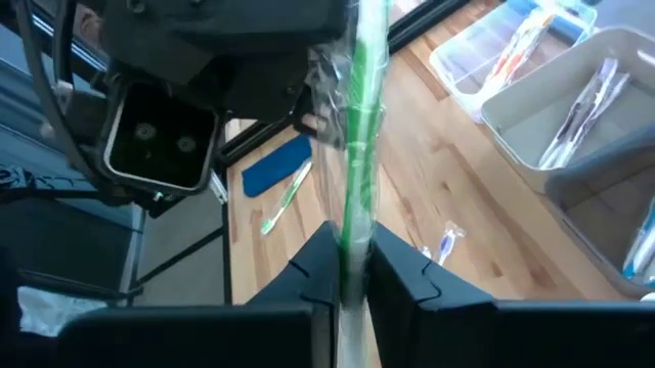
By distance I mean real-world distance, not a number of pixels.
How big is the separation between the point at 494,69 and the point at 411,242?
0.312m

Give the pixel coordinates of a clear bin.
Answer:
(512, 46)

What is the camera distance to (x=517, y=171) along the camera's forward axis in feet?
1.488

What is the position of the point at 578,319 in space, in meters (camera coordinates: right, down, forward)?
(0.027, 0.015, 0.034)

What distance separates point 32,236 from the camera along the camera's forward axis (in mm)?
2126

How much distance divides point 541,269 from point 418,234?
0.533 feet

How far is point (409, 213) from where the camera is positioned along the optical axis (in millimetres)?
527

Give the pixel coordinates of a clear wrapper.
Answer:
(360,112)

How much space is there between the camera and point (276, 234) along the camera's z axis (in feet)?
2.173

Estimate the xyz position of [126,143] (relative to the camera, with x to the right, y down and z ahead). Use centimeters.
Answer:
(-8.4, -1.6, 14.0)

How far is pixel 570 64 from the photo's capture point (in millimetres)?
437

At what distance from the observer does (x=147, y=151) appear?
0.145m

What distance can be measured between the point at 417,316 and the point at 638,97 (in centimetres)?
53.0

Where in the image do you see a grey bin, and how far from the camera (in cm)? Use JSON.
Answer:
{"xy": [587, 102], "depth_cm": 42.7}

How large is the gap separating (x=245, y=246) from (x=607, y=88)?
648 millimetres

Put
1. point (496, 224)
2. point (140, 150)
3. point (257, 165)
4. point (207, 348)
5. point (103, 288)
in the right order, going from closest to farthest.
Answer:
point (207, 348), point (140, 150), point (496, 224), point (257, 165), point (103, 288)

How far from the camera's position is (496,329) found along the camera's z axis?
0.126ft

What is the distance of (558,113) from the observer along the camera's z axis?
0.464 meters

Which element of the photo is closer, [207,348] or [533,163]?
[207,348]

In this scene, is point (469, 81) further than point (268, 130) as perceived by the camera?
No
